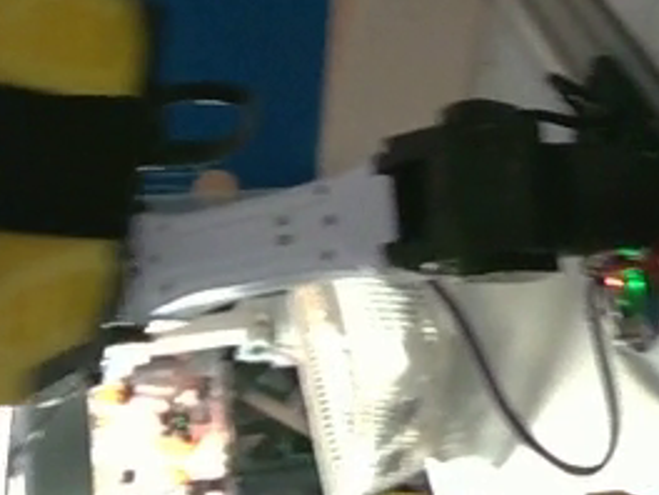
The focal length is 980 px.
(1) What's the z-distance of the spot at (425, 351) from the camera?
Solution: 90 cm
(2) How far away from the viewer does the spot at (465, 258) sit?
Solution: 47 cm
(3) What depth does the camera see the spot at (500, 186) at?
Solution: 47 cm
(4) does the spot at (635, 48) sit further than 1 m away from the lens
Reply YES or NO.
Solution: NO
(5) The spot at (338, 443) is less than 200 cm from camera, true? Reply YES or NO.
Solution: YES
